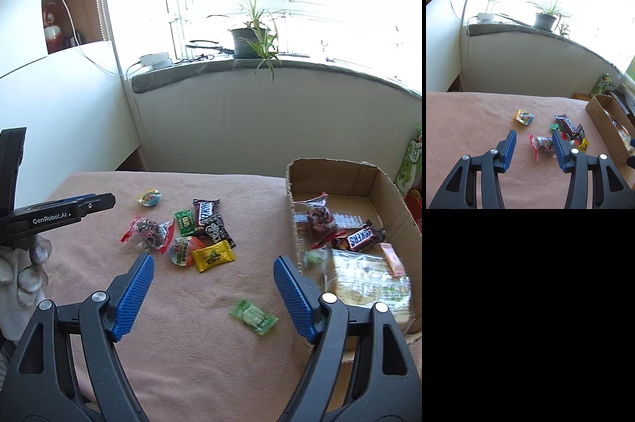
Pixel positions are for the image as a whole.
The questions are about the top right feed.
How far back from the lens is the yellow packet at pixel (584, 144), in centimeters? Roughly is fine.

20 centimeters.

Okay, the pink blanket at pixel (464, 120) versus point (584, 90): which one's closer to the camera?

The pink blanket at pixel (464, 120).

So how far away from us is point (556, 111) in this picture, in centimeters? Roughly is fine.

28 centimeters.

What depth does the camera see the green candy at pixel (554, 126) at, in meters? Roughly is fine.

0.23 meters.

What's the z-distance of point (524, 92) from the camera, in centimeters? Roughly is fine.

78 centimeters.

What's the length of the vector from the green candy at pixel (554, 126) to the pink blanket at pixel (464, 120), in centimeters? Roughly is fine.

22 centimeters.

